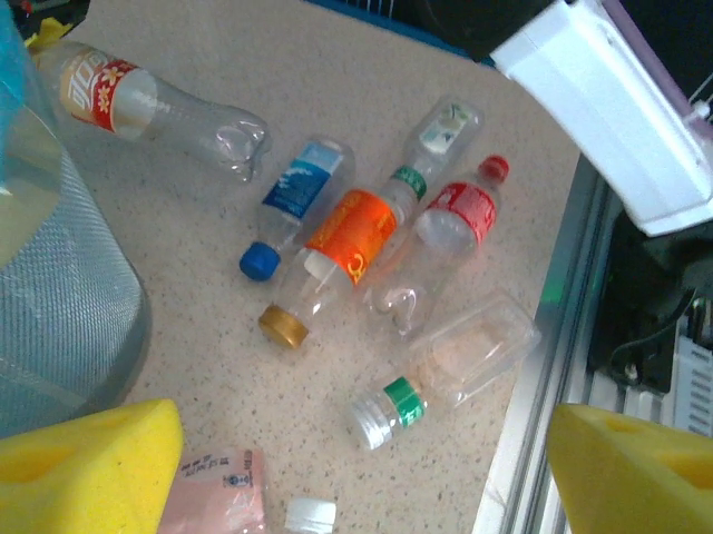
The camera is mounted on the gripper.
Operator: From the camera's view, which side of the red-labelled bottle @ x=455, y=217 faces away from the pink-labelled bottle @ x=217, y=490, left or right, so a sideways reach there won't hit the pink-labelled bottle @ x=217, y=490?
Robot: Right.
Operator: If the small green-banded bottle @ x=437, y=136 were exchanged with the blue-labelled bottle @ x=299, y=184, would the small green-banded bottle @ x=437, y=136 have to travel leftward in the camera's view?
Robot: Yes.
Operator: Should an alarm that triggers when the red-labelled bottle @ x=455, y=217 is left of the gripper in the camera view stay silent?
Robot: Yes.
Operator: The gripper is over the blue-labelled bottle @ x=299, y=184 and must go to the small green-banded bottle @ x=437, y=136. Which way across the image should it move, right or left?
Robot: Right.
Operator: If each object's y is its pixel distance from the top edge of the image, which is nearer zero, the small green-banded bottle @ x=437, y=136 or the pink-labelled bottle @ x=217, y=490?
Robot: The small green-banded bottle.
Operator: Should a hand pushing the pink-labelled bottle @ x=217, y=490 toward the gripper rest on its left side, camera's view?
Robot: Yes.
